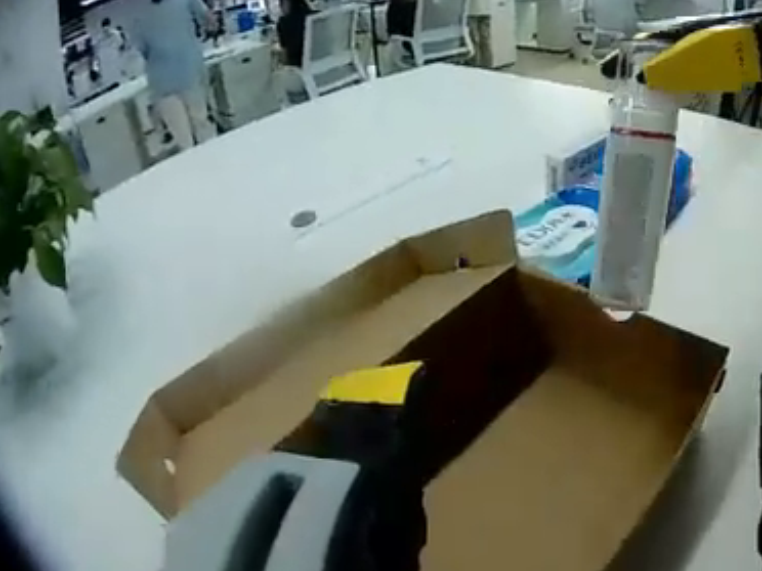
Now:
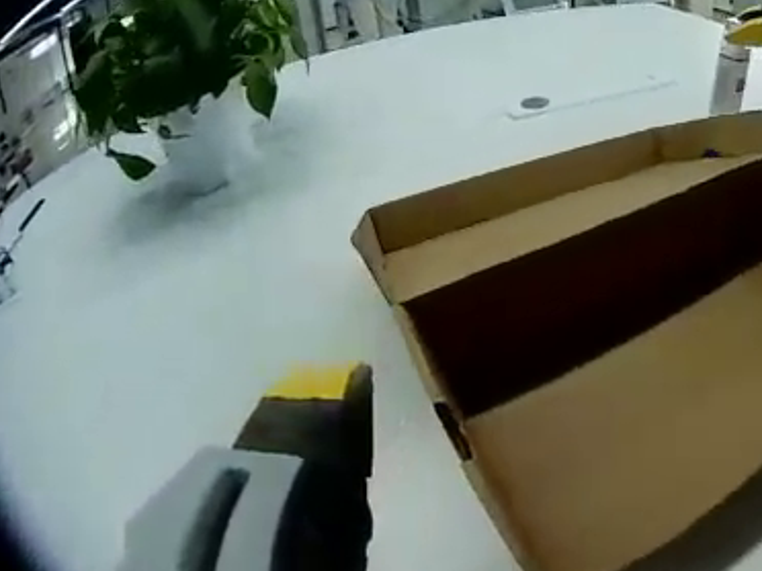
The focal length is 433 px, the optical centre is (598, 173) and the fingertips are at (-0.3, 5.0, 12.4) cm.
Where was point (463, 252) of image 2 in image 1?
[222, 446]
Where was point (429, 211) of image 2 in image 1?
[200, 391]
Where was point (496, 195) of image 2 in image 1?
[252, 361]
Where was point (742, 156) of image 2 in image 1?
[490, 268]
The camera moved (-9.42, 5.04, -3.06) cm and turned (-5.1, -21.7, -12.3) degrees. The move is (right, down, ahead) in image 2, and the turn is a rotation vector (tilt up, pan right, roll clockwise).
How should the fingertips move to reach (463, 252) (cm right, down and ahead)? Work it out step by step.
In image 1: (222, 446)
Lens distortion: too large to triangulate
Depth ~ 26.1 cm
Right of the camera ~ -8.5 cm
Down from the camera ~ 5.0 cm
From the fingertips = (right, down, depth) - fingertips = (-8.5, 5.0, 26.1) - (-0.3, 5.0, 12.4) = (-8.2, 0.0, 13.7) cm
Between the fingers? no
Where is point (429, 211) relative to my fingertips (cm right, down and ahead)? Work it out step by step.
In image 1: (200, 391)
Lens distortion: too large to triangulate
Depth ~ 33.8 cm
Right of the camera ~ -14.0 cm
Down from the camera ~ 3.2 cm
From the fingertips = (right, down, depth) - fingertips = (-14.0, 3.2, 33.8) - (-0.3, 5.0, 12.4) = (-13.7, -1.8, 21.4) cm
Between the fingers? no
